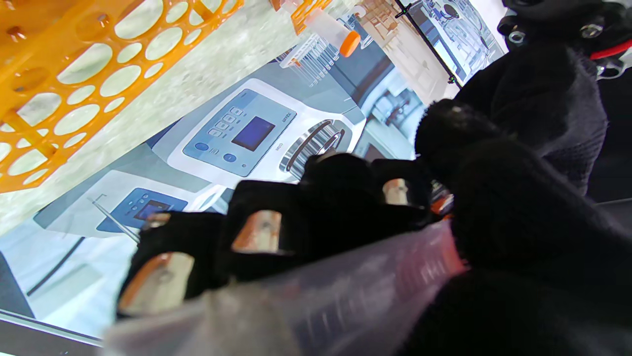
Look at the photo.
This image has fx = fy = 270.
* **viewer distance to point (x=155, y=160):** 23 inches
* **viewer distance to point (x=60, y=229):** 18 inches
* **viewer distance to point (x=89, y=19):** 5 inches
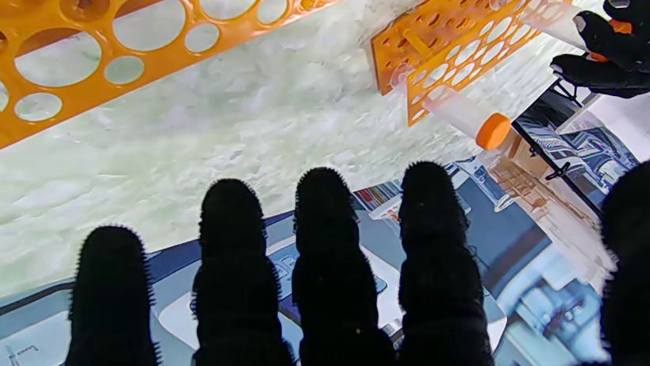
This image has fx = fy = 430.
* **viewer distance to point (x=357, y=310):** 4 inches
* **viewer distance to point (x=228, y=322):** 4 inches
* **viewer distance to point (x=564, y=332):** 43 inches
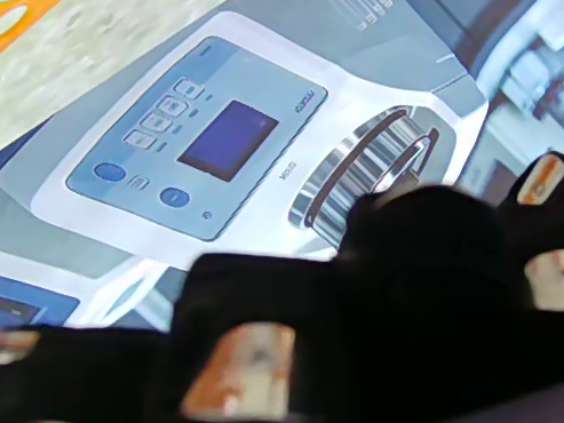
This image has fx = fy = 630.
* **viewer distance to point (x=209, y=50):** 33 inches
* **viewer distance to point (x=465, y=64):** 44 inches
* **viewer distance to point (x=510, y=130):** 44 inches
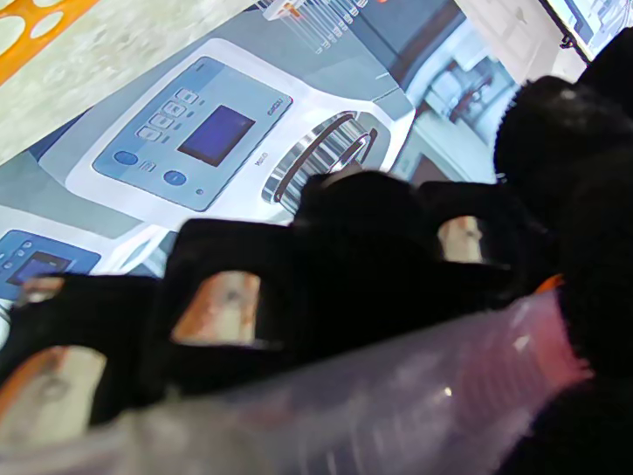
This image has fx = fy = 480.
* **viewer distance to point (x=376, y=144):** 39 inches
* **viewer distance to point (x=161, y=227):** 26 inches
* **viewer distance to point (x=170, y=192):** 27 inches
